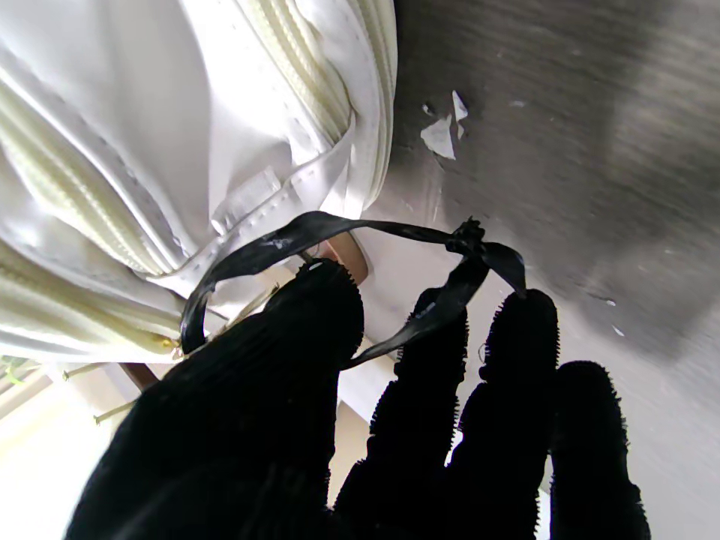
From the camera, how far is point (284, 310)? Roughly is fine.
Answer:
approx. 8 cm
From the camera, how far is point (676, 274)? Roughly is fine.
Answer:
approx. 9 cm
From the camera, how far is point (625, 219)? Roughly is fine.
Answer:
approx. 9 cm
From the camera, how far is point (671, 34)? Roughly is fine.
Answer:
approx. 6 cm
From the camera, how far is point (356, 115)? Roughly is fine.
Answer:
approx. 10 cm
From the camera, how far is point (460, 125)? Roughly is fine.
Answer:
approx. 10 cm
Straight-line distance, point (356, 115) to point (671, 34)? Roughly is fine.
Answer:
approx. 6 cm
